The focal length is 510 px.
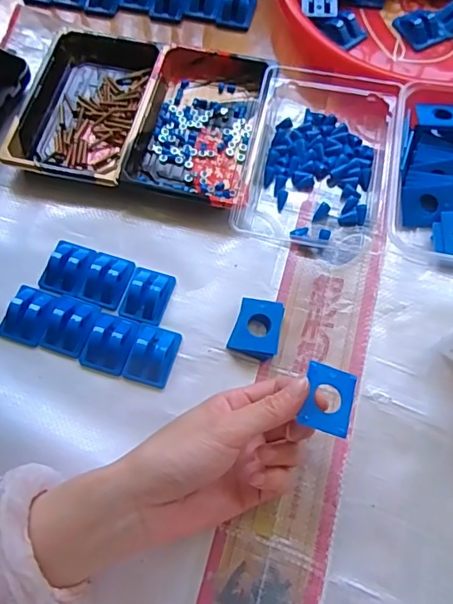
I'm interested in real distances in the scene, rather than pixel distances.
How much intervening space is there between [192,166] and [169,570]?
0.318 m

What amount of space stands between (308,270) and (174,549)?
0.227 meters

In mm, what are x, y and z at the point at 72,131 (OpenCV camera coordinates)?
(-142, -157, 468)

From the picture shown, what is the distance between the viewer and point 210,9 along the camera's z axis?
0.523m

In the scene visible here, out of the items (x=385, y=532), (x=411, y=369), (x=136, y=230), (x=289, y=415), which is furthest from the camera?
(x=136, y=230)

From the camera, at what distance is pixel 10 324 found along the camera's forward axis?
392 millimetres

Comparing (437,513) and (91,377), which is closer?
(437,513)

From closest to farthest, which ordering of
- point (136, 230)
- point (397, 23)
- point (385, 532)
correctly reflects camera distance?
point (385, 532) < point (136, 230) < point (397, 23)

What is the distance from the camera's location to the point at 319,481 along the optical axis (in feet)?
1.150

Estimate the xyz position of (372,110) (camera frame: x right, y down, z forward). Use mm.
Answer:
(135, -176, 473)

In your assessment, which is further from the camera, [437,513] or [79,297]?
[79,297]

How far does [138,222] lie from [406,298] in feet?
0.749

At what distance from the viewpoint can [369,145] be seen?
1.497ft

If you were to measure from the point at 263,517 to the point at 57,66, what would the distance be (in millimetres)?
443

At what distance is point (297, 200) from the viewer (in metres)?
0.441

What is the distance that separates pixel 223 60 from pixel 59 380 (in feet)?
1.059

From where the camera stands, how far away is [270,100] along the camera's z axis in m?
0.451

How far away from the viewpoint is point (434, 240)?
16.42 inches

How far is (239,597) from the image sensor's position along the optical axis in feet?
1.062

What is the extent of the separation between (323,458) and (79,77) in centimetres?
41.2

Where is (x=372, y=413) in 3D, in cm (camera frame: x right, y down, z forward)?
(10.5, 8.0, 36.7)

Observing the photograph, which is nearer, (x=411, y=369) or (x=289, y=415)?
(x=289, y=415)

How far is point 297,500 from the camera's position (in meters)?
0.345
